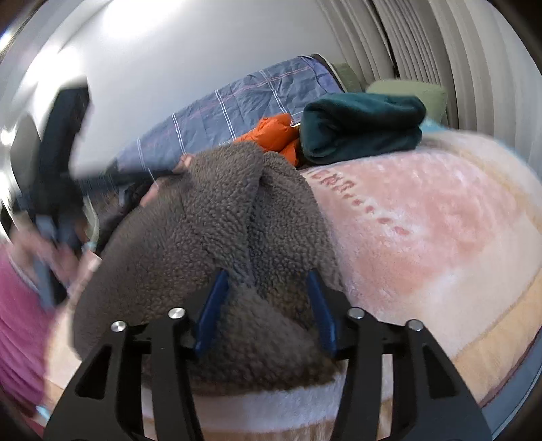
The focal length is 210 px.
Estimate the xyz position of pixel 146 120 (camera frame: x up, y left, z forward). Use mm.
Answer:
(722, 879, 1181)

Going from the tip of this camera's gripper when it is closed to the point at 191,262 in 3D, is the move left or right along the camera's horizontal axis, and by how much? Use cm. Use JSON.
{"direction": "left", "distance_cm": 5.0}

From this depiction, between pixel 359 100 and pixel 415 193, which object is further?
pixel 359 100

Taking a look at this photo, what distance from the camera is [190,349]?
2.46 inches

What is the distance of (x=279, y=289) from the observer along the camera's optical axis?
13.8cm

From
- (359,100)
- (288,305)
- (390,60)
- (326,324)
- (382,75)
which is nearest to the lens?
(326,324)

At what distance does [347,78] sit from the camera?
1.05 meters

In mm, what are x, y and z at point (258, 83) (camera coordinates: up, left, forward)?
(842, 65, 1076)

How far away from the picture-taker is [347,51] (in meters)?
1.03

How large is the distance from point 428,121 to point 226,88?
1125 millimetres

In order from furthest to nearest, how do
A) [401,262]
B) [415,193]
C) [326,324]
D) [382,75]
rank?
[382,75] → [415,193] → [401,262] → [326,324]

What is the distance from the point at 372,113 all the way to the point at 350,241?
24.3cm

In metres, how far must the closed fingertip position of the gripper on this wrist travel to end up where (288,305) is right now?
0.02

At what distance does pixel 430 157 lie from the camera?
0.813ft

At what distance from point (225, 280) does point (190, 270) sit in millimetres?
25

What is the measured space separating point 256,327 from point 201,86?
1.47m

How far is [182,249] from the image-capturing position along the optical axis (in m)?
0.13

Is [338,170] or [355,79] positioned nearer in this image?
[338,170]

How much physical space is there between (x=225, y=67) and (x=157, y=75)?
19.67 inches

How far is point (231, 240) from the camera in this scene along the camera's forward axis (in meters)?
0.14

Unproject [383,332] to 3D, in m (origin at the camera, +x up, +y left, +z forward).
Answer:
(-0.045, -0.047, 0.068)

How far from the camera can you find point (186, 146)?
1.14m

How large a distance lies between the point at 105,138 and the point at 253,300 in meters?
1.81

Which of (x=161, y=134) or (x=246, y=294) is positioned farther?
(x=161, y=134)

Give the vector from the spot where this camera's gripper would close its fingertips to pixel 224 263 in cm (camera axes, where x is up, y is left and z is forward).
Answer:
(1.1, 2.9, -0.4)

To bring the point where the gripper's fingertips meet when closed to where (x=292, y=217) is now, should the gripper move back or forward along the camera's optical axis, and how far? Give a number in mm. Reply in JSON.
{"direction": "forward", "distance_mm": 47}

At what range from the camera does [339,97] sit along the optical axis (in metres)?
0.32
